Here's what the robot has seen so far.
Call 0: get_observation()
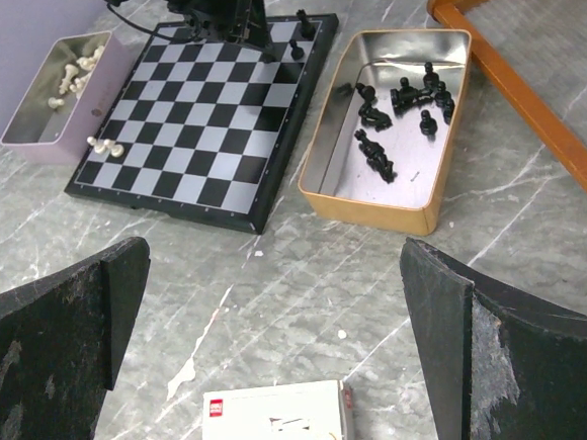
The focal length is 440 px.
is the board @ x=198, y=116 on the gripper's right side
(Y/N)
N
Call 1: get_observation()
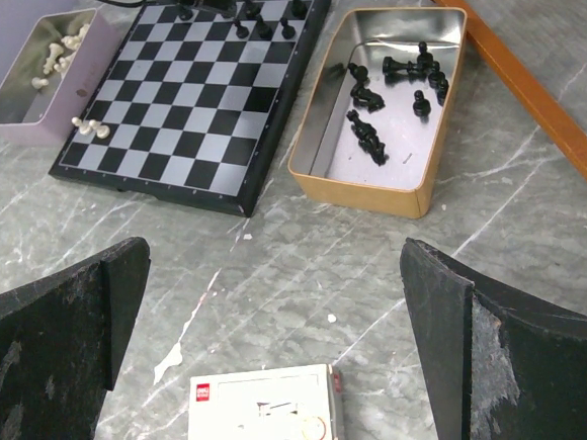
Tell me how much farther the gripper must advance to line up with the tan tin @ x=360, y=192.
151 millimeters
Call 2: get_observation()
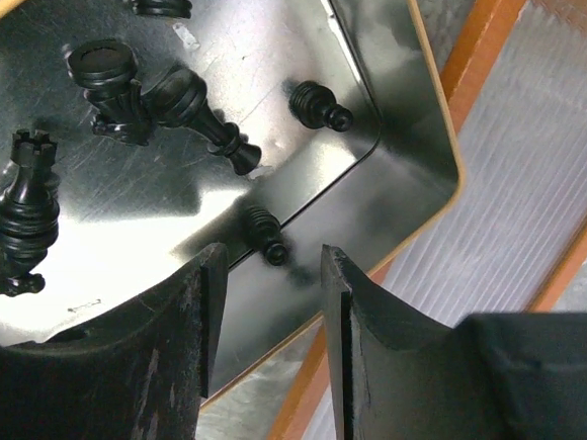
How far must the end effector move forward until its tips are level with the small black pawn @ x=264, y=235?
16 millimeters
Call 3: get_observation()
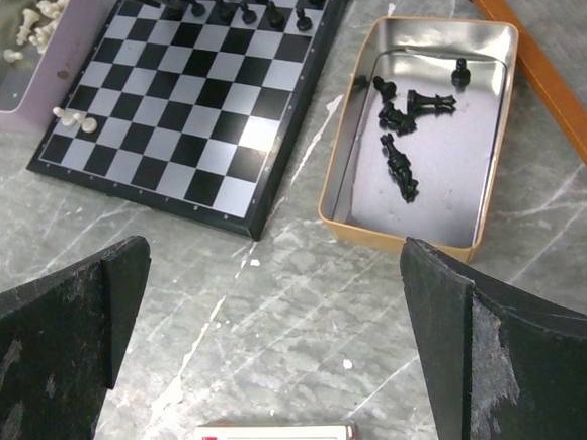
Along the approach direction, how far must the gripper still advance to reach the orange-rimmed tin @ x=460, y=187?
151 millimeters
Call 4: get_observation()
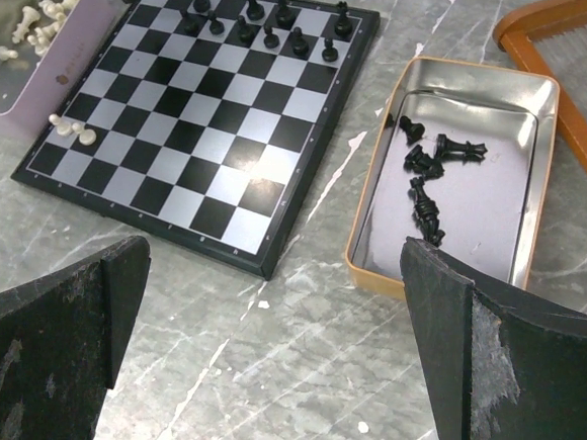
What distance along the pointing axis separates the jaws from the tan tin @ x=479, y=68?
221 millimeters
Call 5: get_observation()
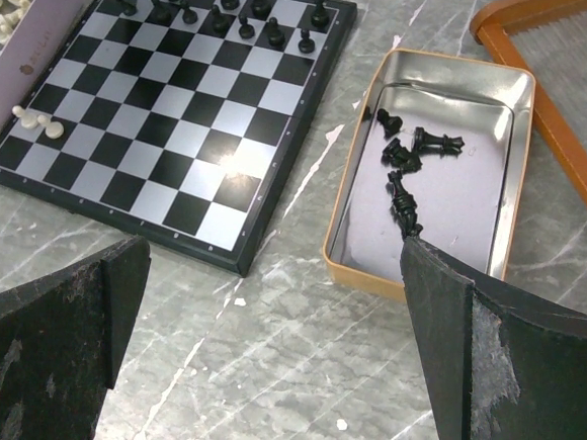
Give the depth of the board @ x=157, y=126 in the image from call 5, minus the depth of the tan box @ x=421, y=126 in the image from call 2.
249 millimeters
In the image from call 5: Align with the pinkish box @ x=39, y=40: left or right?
left
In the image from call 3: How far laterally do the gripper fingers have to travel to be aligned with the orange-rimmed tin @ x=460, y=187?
right 143 millimeters
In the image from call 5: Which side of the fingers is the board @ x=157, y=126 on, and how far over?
left 115 millimeters
